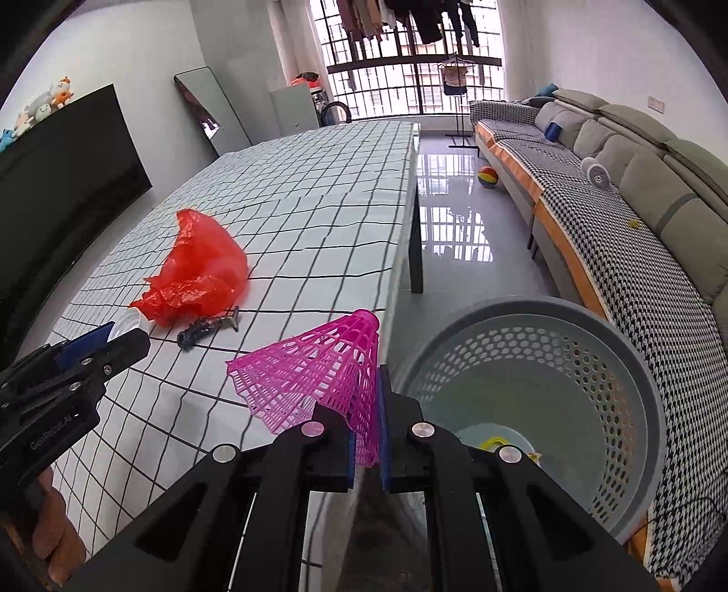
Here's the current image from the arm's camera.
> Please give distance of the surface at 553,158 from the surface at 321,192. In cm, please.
Just about 157.1 centimeters.
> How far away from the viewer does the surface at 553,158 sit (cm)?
The surface at 553,158 sits about 119.1 centimeters away.
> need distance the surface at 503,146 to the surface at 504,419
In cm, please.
Best guess: 173.0 centimeters.
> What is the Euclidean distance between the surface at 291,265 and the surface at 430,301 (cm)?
approx 100.7 centimeters
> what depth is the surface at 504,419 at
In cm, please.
Close to 35.3 centimeters.
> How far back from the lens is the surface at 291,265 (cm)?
29.8 centimeters or so.
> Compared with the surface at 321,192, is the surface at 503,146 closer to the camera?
No
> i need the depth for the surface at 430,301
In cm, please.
The surface at 430,301 sits about 123.3 centimeters away.
